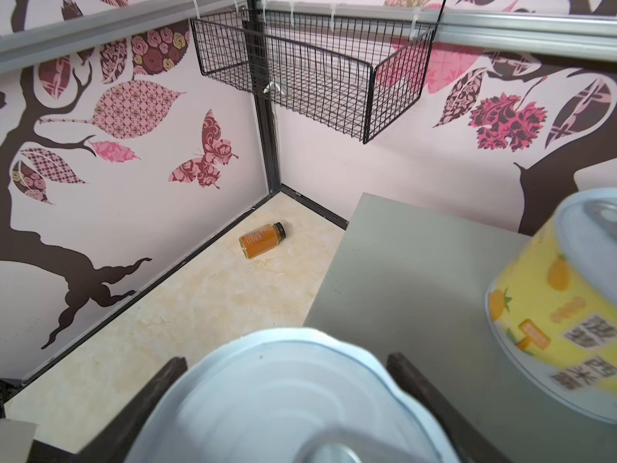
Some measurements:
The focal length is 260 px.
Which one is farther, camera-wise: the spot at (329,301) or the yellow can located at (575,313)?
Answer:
the spot at (329,301)
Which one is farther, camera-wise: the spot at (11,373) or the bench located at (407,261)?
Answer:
the spot at (11,373)
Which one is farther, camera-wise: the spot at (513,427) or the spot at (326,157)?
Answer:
the spot at (326,157)
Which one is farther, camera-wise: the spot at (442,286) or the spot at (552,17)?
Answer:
the spot at (552,17)
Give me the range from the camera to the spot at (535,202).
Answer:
426 millimetres
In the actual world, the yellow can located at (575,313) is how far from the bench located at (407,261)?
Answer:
82 millimetres
